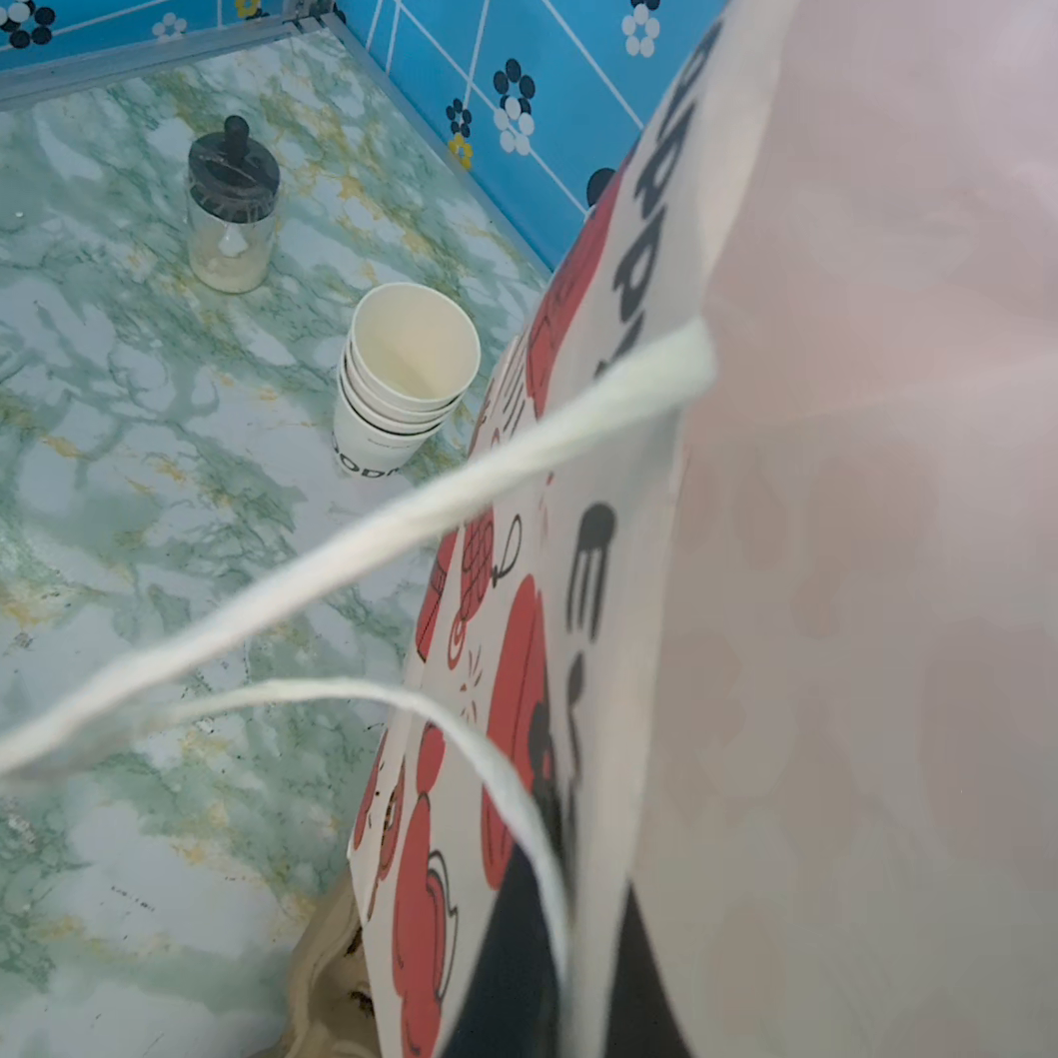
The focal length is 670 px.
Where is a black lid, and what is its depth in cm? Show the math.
Pixel: (230, 165)
Opposite edges: (196, 203), (269, 150)
Span in pixels = √((269 − 196)² + (203 − 150)²) = 90 px
Real span ≈ 6.6 cm
Distance from the camera = focal length × real span / span in pixels = 670 × 6.6 / 90 = 49.1 cm
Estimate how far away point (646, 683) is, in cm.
7.1
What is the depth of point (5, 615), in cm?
42.6
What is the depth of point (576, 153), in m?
0.688
